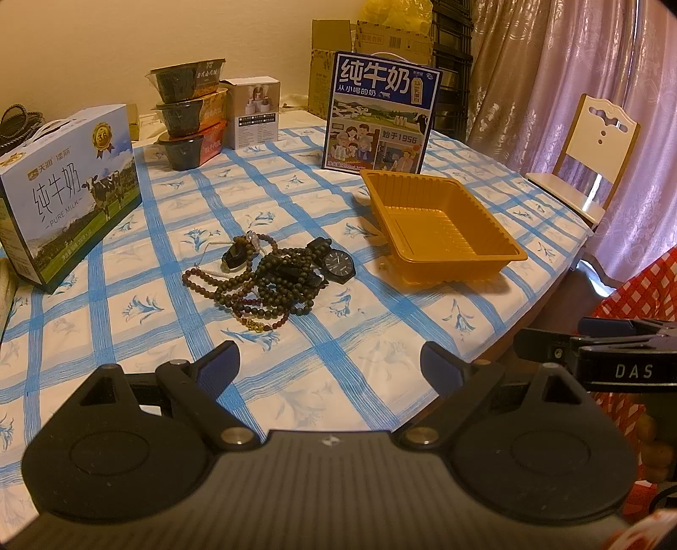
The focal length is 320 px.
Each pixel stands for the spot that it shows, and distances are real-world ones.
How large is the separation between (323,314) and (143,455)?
326 mm

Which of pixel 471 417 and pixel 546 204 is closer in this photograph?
pixel 471 417

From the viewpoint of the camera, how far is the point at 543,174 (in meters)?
1.268

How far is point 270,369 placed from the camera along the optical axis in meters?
0.305

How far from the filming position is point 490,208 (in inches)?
26.41

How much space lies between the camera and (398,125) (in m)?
0.621

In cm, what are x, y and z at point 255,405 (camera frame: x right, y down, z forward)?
(-7.0, 13.0, 27.3)

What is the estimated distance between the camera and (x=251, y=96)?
0.704m

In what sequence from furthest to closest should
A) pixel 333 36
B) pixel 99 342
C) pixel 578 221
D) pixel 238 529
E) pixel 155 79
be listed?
pixel 333 36, pixel 578 221, pixel 155 79, pixel 99 342, pixel 238 529

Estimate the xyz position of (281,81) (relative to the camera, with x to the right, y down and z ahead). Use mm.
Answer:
(-227, -875, 1281)

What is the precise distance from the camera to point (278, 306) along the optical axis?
1.205 ft

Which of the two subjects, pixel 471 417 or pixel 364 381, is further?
pixel 364 381

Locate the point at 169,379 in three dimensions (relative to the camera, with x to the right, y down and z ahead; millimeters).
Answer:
(-47, 32, 80)

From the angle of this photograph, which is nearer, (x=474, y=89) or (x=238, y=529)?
(x=238, y=529)

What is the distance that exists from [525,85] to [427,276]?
1.778 meters

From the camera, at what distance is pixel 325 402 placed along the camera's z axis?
11.21 inches

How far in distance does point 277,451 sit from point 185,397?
32mm

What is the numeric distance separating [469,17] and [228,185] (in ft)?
6.649

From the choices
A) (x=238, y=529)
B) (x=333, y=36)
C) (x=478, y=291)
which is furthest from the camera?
(x=333, y=36)

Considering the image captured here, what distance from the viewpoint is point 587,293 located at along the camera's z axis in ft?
4.190

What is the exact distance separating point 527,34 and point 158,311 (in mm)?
2146

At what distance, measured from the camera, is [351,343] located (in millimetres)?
341

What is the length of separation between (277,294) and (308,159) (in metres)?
0.475
